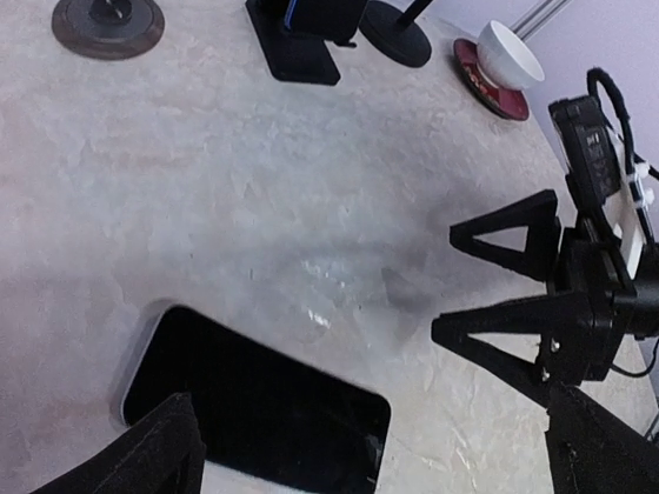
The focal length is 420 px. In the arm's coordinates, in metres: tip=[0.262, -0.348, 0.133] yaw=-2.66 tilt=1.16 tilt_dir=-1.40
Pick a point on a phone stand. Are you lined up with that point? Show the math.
Phone stand: pixel (106, 22)
Spot straight below the gripper: (228, 435)
Gap right in the image ≈ -0.150 m
Gap up in the image ≈ 0.246 m
Image right, in the arm's axes = (cos(yaw), sin(yaw)) = (cos(-2.66), sin(-2.66)) = (-0.886, -0.463)
Image up, in the arm's axes = (-sin(yaw), cos(yaw)) = (0.463, -0.886)
Move = gap right × image right + gap up × image up = -0.150 × (-0.886, -0.463) + 0.246 × (0.463, -0.886) = (0.247, -0.149) m
Target = tip + move = (0.262, -0.348) + (0.247, -0.149) = (0.509, -0.497) m
Length of the move = √(0.247² + (-0.149)²) = 0.288 m
Lined up (within 0.02 m)? 0.288 ≥ 0.02, so no
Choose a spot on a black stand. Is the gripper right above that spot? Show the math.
Black stand: pixel (298, 59)
Spot straight below the gripper: (228, 435)
Gap right in the image ≈ 0.009 m
Gap up in the image ≈ 0.301 m
Image right, in the arm's axes = (cos(yaw), sin(yaw)) = (cos(-2.66), sin(-2.66)) = (-0.886, -0.463)
Image up, in the arm's axes = (-sin(yaw), cos(yaw)) = (0.463, -0.886)
Move = gap right × image right + gap up × image up = 0.009 × (-0.886, -0.463) + 0.301 × (0.463, -0.886) = (0.131, -0.271) m
Target = tip + move = (0.262, -0.348) + (0.131, -0.271) = (0.393, -0.619) m
Length of the move = √(0.131² + (-0.271)²) = 0.301 m
Lined up (within 0.02 m)? 0.301 ≥ 0.02, so no
